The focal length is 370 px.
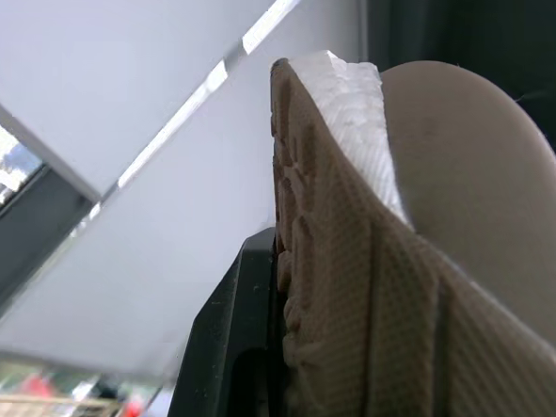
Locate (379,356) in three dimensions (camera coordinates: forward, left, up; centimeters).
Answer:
(5.0, -1.4, -2.0)

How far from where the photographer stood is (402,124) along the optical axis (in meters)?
0.07

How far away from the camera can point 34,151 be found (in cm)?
81.6

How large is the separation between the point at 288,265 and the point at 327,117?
0.03 meters

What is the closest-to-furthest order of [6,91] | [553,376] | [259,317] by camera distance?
[553,376] → [259,317] → [6,91]

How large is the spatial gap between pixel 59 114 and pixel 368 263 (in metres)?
0.89

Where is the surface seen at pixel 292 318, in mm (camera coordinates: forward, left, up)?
(62, -2, -18)

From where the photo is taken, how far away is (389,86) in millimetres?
79

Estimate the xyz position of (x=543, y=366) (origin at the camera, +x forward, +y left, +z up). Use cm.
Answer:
(4.2, -3.1, -1.8)

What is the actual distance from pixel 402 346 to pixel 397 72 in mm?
61

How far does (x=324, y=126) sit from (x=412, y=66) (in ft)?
0.12

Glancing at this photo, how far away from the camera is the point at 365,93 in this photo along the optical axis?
7.1 centimetres

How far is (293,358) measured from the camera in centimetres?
6.2

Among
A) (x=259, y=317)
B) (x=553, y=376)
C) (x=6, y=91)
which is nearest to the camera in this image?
(x=553, y=376)

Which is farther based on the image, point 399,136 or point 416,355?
point 399,136

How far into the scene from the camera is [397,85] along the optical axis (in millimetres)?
79

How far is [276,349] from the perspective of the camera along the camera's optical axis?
63 millimetres

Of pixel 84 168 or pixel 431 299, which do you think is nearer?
pixel 431 299

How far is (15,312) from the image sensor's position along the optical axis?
32.62 inches

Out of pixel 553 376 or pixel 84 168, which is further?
pixel 84 168

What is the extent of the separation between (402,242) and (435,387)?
19mm

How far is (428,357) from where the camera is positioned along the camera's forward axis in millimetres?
46

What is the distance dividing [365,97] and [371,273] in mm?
35
